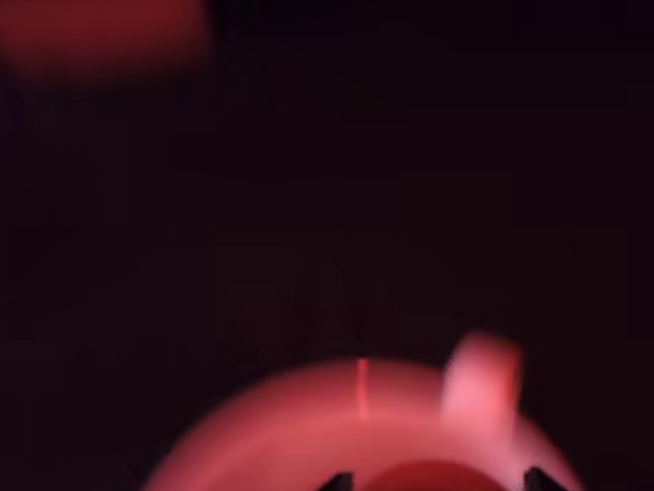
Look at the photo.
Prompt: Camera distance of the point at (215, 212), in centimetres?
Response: 29.8 centimetres.

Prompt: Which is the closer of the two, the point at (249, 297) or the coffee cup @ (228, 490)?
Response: The coffee cup @ (228, 490).

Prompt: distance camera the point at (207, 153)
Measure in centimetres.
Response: 31.8 centimetres.

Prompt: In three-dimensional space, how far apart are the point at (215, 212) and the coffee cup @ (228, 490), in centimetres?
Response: 16.1 centimetres.

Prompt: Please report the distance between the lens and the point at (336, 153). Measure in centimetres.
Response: 31.3 centimetres.

